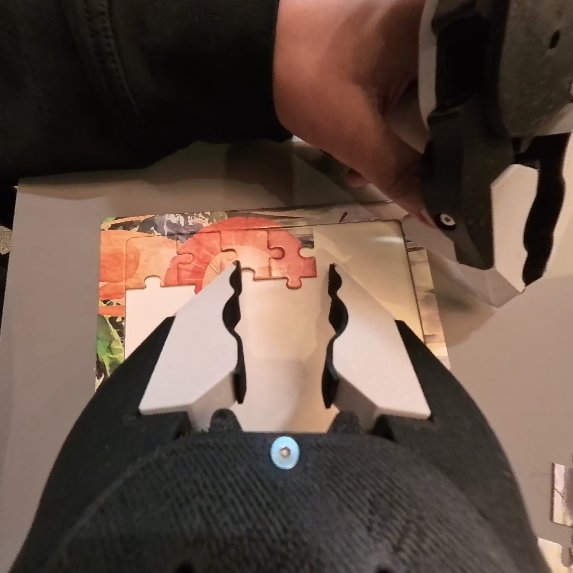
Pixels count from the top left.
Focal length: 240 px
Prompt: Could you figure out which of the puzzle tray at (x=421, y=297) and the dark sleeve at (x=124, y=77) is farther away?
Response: puzzle tray

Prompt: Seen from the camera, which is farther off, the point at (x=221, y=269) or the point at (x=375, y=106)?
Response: point at (x=221, y=269)

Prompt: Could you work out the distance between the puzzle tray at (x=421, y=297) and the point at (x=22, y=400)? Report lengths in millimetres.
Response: 251

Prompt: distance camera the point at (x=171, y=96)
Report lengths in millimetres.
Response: 124

